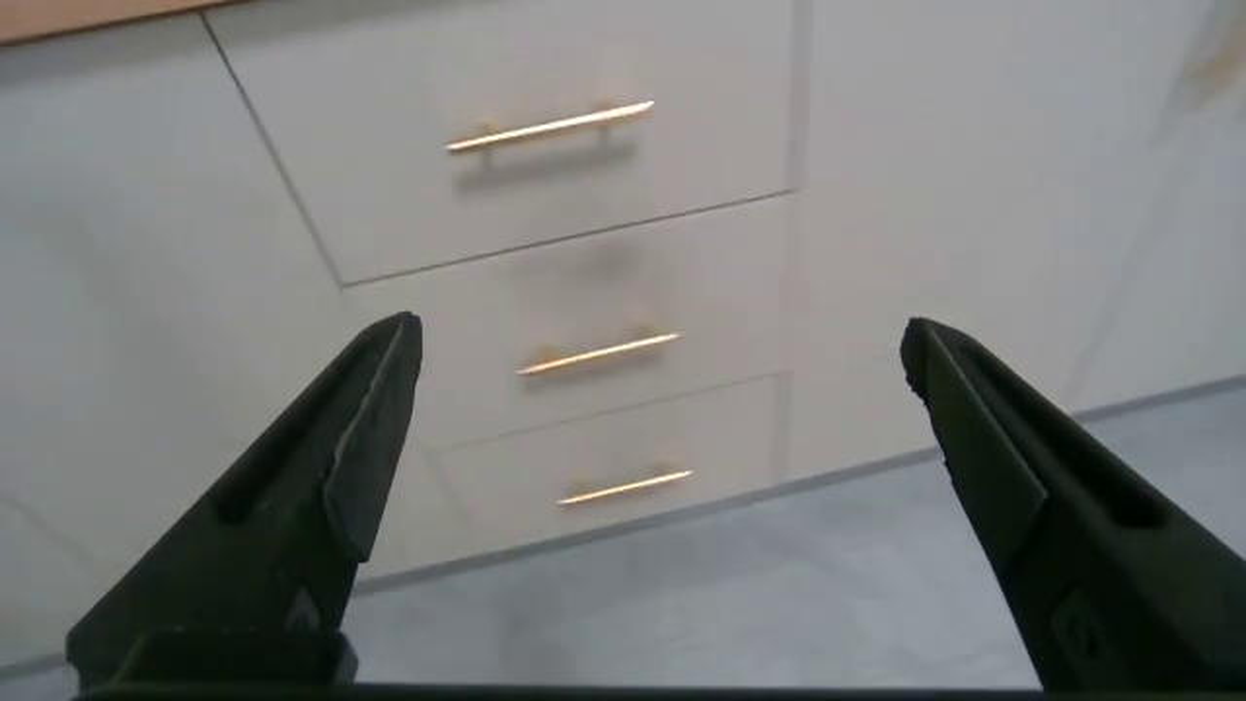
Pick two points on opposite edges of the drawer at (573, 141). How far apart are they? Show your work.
Physical size ≈ 40.3 cm
Edge pixels: (273, 141), (785, 141)
Size in the image = 785 - 273 = 512 px
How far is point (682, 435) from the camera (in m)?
0.773
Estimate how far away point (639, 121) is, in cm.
50.7
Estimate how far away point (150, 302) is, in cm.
51.6
